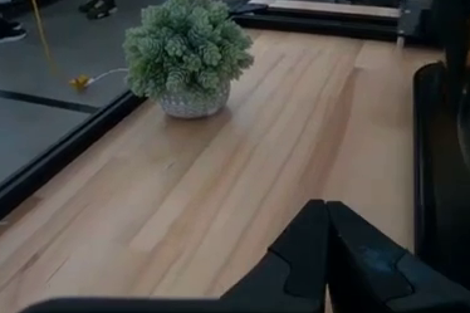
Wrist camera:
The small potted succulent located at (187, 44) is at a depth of 43 cm.
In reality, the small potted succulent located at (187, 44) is 11 cm wide.
